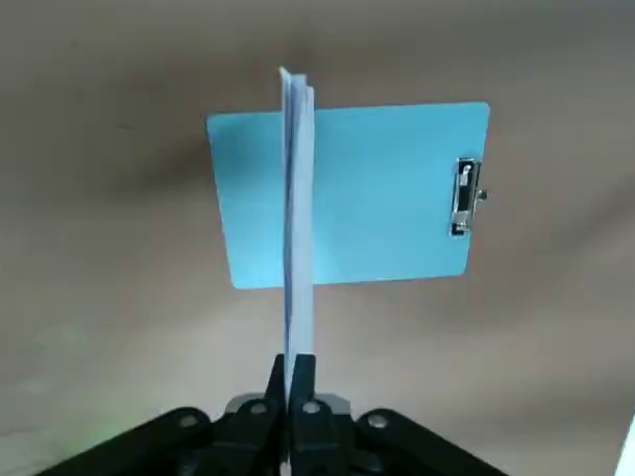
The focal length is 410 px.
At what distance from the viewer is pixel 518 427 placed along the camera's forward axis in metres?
0.699

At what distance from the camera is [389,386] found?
2.078 feet

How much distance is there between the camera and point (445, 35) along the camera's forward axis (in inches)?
16.24

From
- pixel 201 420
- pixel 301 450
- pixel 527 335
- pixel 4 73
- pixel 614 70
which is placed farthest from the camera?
pixel 527 335

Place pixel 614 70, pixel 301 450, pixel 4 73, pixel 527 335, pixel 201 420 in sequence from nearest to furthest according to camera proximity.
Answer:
1. pixel 301 450
2. pixel 201 420
3. pixel 4 73
4. pixel 614 70
5. pixel 527 335

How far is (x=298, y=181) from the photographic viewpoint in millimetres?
162

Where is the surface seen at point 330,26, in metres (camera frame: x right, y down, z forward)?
(0.012, -0.210, 0.403)

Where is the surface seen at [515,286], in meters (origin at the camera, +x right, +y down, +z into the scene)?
(0.276, 0.068, 0.560)

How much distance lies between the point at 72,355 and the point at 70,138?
31.7cm

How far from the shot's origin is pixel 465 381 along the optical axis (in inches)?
25.14

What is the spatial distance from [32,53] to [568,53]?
1.793 ft

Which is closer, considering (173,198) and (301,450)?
(301,450)

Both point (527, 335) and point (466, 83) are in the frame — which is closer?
point (466, 83)

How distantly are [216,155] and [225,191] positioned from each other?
43 millimetres

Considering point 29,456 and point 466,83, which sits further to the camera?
point 29,456

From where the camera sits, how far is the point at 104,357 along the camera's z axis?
57.3 centimetres

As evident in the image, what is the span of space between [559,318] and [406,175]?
0.337 m

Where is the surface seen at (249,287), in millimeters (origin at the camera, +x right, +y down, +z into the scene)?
(-90, 66, 536)

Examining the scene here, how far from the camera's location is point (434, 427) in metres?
0.685

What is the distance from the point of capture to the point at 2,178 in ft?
1.480

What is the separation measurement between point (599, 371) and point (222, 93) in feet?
2.307

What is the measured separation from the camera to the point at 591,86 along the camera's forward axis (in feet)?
1.456

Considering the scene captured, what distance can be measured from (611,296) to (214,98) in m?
0.601
